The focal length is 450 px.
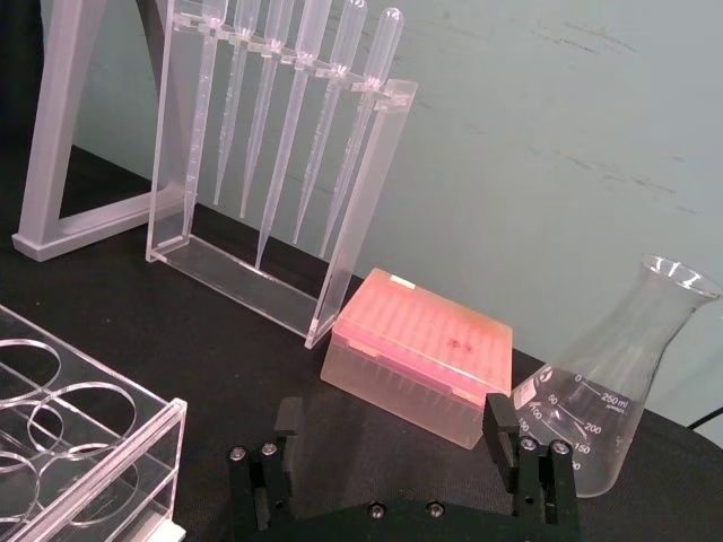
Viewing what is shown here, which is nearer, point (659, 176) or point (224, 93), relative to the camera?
point (659, 176)

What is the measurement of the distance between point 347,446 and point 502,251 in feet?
1.61

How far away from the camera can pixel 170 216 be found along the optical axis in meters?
0.35

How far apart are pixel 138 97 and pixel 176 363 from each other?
663mm

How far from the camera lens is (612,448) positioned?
0.866 ft

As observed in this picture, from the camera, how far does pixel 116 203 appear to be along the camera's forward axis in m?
0.39

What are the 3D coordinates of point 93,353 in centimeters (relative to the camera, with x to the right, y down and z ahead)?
(-16.0, 4.9, 26.5)

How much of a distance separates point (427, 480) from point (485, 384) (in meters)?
0.07

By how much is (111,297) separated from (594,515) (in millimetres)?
354

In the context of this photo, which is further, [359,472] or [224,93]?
[224,93]

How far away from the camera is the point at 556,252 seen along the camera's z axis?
0.65 meters

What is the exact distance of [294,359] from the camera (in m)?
0.32

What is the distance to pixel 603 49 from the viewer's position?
0.54 m

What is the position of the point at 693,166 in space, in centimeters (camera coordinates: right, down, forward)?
(42.0, -13.3, 55.7)

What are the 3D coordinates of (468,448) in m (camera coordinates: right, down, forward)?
(0.070, 0.116, 0.290)

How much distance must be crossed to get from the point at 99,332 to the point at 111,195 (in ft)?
0.66

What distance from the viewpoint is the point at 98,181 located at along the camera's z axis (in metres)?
0.44

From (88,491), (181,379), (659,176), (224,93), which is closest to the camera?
(88,491)

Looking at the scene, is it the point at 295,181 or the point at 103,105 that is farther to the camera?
the point at 103,105

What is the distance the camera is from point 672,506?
305 mm

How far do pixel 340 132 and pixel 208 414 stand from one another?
518 millimetres

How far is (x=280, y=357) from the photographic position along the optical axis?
313 millimetres

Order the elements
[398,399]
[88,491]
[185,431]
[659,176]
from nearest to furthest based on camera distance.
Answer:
1. [88,491]
2. [185,431]
3. [398,399]
4. [659,176]
